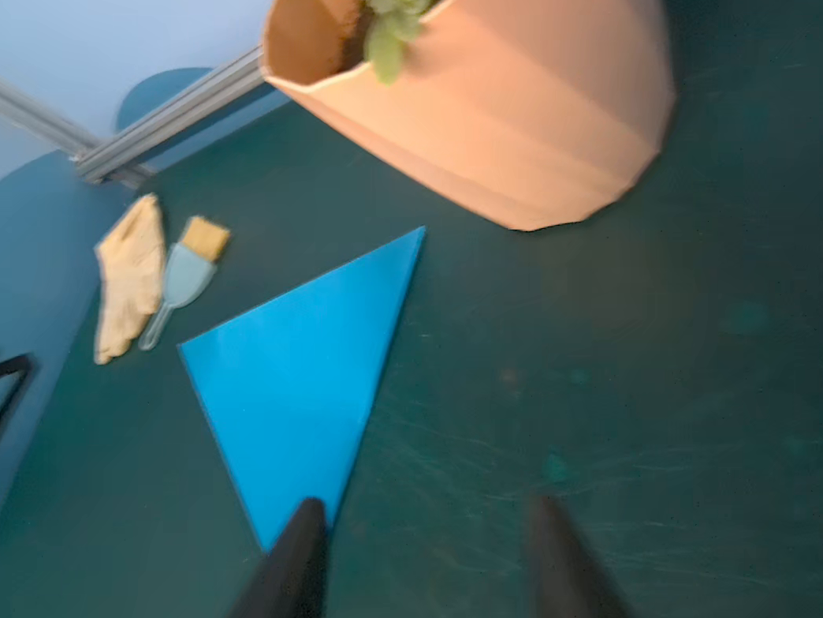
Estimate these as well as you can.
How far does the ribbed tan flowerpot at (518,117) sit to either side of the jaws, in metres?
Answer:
right 0.046 m
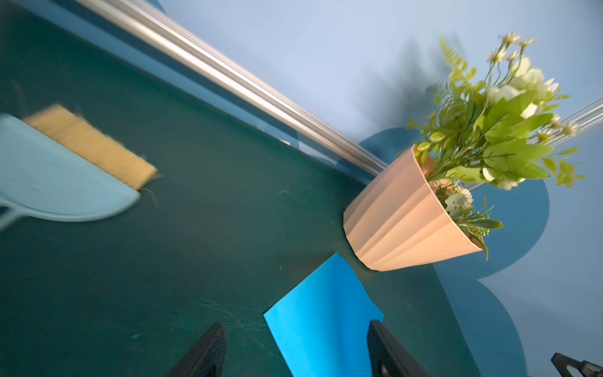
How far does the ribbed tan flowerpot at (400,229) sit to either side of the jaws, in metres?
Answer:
right 0.162 m
